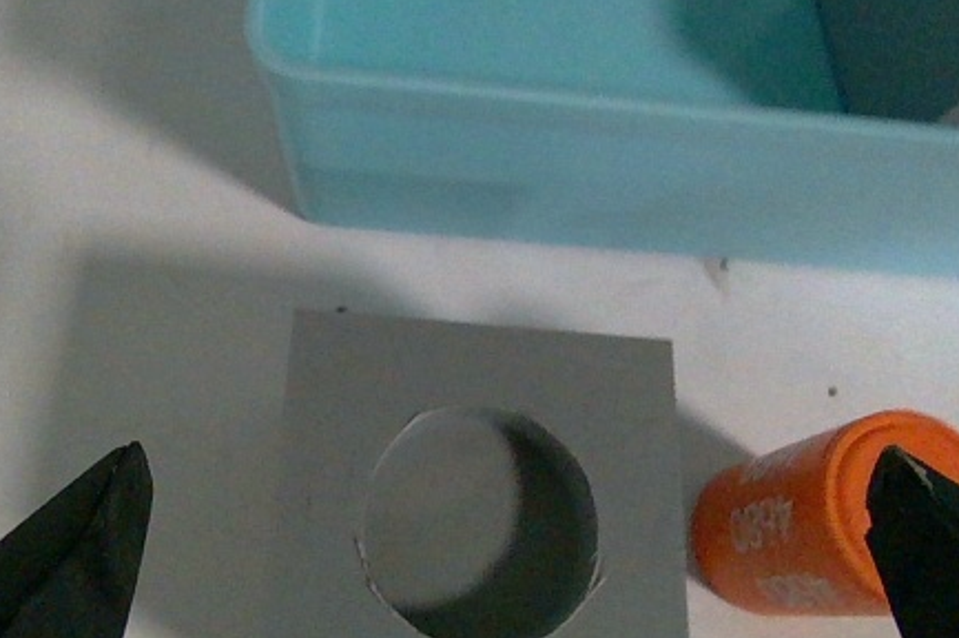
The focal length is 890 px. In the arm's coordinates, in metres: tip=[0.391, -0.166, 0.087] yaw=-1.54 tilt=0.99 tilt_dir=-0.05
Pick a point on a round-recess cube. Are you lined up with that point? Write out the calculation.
Round-recess cube: pixel (346, 610)
Spot straight below the gripper: (387, 572)
Offset right in the picture ≈ -0.009 m
Offset up in the picture ≈ -0.008 m
Picture right, in the arm's axes = (cos(yaw), sin(yaw)) = (cos(-1.54), sin(-1.54)) = (0.031, -1.000)
Picture up, in the arm's axes = (-sin(yaw), cos(yaw)) = (1.000, 0.031)
Move = offset right × picture right + offset up × picture up = -0.009 × (0.031, -1.000) + (-0.008) × (1.000, 0.031) = (-0.008, 0.009) m
Goal = tip + move = (0.391, -0.166) + (-0.008, 0.009) = (0.383, -0.157) m
Distance to move = √((-0.008)² + 0.009²) = 0.012 m
Lined up (within 0.02 m)? 0.012 < 0.02, so yes
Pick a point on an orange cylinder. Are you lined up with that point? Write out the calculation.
Orange cylinder: pixel (802, 528)
Spot straight below the gripper: (387, 572)
Offset right in the picture ≈ 0.096 m
Offset up in the picture ≈ 0.013 m
Picture right, in the arm's axes = (cos(yaw), sin(yaw)) = (cos(-1.54), sin(-1.54)) = (0.031, -1.000)
Picture up, in the arm's axes = (-sin(yaw), cos(yaw)) = (1.000, 0.031)
Move = offset right × picture right + offset up × picture up = 0.096 × (0.031, -1.000) + 0.013 × (1.000, 0.031) = (0.016, -0.096) m
Goal = tip + move = (0.391, -0.166) + (0.016, -0.096) = (0.407, -0.262) m
Distance to move = √(0.016² + (-0.096)²) = 0.097 m
Lined up (within 0.02 m)? 0.097 ≥ 0.02, so no
